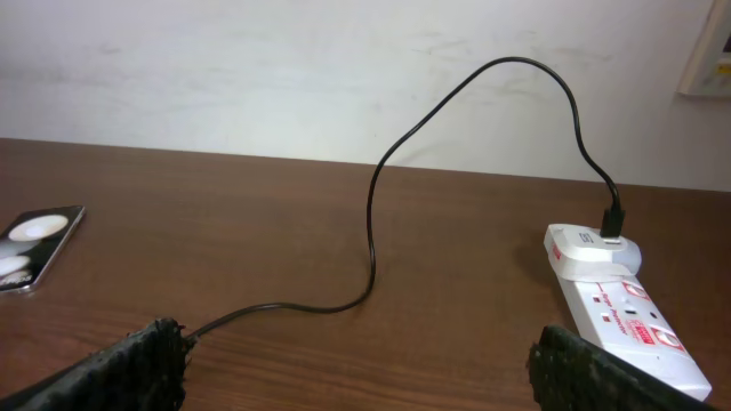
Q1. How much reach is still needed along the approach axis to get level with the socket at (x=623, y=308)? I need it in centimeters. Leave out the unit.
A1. 17.3

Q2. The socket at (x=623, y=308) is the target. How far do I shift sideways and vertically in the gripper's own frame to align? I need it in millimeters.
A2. right by 217, down by 135

